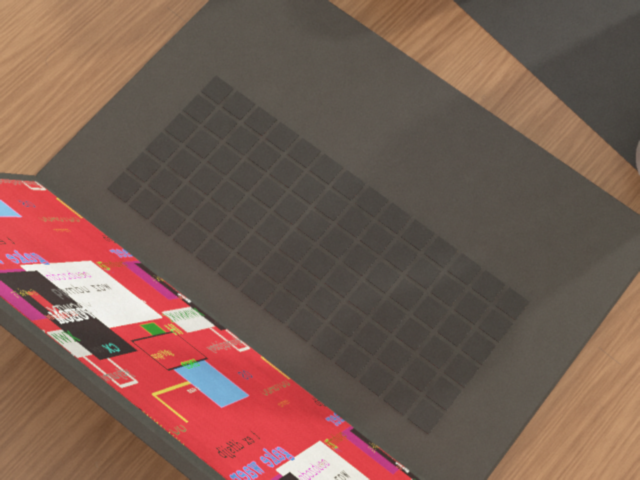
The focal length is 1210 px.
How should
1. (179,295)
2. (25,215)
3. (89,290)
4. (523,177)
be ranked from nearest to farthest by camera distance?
1. (89,290)
2. (25,215)
3. (179,295)
4. (523,177)

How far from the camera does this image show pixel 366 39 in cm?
85.2

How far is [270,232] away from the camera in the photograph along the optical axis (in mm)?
792

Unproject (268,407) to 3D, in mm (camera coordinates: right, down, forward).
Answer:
(-29, 93, 672)

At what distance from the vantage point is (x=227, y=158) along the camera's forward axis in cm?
81.1

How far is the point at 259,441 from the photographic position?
2.022 ft

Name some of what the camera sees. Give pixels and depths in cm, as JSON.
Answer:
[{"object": "laptop", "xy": [308, 257], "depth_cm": 78.6}]

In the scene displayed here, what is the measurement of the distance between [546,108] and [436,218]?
0.405 feet

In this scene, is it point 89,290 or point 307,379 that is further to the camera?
point 307,379

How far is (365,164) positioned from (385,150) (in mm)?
17

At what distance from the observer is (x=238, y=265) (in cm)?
78.2

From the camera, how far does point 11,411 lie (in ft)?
2.467

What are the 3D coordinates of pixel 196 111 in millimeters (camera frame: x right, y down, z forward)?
(-84, -87, 824)

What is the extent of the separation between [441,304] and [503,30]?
0.221 meters

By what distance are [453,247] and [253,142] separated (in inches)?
5.96

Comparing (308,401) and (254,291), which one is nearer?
(308,401)

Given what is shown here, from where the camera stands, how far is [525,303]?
0.780 meters

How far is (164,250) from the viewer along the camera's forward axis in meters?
0.785
